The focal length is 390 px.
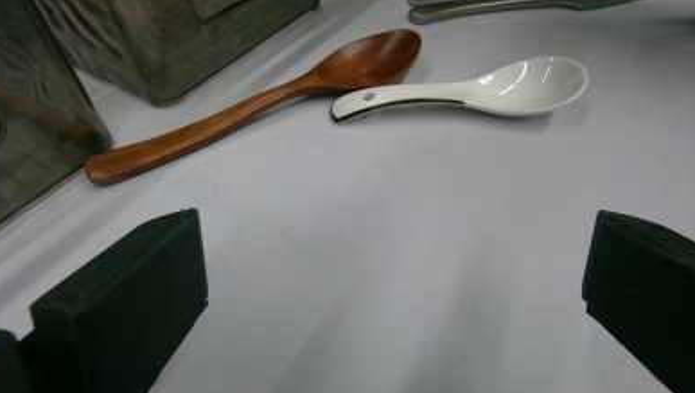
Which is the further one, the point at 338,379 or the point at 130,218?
the point at 130,218

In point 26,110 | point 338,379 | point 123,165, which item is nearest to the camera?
point 338,379

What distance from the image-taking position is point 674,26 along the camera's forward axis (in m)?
0.283

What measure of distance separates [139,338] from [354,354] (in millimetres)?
77

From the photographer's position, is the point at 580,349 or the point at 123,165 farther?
the point at 123,165

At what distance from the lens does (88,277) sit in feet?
0.208

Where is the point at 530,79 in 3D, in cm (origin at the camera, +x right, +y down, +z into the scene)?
(10.0, -6.4, 21.0)

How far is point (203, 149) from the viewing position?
0.616 ft

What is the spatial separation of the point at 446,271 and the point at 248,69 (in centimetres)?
16.3

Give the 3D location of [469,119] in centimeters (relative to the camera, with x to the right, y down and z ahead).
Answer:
(6.6, -4.2, 20.8)

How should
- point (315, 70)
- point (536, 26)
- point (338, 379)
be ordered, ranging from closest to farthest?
1. point (338, 379)
2. point (315, 70)
3. point (536, 26)

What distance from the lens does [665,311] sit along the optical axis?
0.065m

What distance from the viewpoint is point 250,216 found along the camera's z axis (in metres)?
0.164

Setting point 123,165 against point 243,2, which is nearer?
point 123,165

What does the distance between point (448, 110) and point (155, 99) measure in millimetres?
154

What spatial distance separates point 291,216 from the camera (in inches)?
6.47

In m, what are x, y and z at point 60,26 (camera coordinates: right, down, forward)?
(-0.147, -0.087, 0.203)

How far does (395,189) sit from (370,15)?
0.164m

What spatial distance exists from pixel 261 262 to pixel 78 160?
0.098 meters

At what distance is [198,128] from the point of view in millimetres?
187

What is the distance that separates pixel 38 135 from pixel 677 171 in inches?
11.33

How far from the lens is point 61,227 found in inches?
6.22

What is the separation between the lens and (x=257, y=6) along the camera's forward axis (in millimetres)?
230
